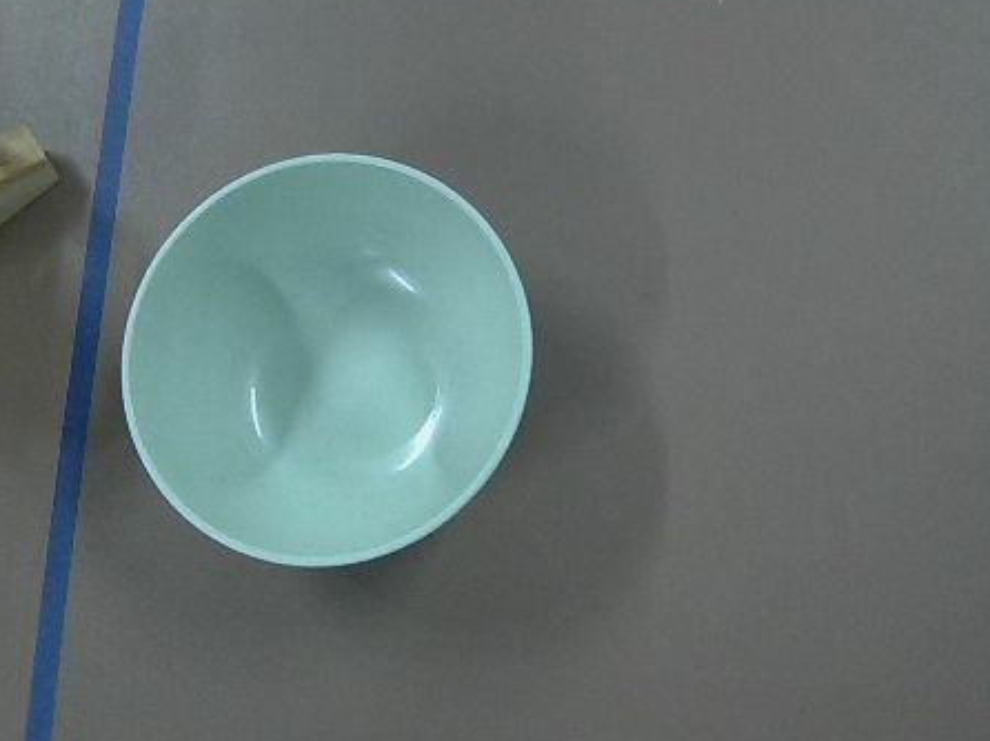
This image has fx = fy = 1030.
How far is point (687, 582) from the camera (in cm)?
35.9
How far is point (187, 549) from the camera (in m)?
0.381
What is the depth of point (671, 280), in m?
0.378
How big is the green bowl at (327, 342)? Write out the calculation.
Real span: about 13.3 cm
Edges: (327, 156), (327, 564)
Span in pixels = 564 - 156 = 408 px
